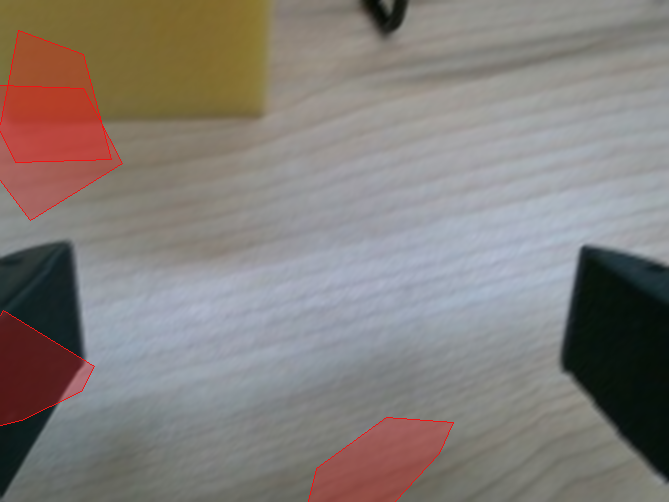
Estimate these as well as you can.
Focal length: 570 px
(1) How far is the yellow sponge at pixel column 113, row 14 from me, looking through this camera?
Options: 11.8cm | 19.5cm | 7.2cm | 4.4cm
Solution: 11.8cm
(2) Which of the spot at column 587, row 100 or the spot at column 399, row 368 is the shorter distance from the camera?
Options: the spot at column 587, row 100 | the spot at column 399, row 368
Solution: the spot at column 399, row 368
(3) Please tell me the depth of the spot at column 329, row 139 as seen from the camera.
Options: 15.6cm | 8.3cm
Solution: 15.6cm
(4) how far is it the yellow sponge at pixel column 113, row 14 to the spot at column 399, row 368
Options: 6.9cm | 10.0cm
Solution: 10.0cm
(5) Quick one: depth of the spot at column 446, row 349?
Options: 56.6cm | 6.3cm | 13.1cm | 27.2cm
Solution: 13.1cm
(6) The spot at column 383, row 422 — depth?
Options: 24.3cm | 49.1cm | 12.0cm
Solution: 12.0cm
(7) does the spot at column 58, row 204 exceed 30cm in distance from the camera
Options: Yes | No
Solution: No
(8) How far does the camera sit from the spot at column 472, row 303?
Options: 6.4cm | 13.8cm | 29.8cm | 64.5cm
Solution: 13.8cm
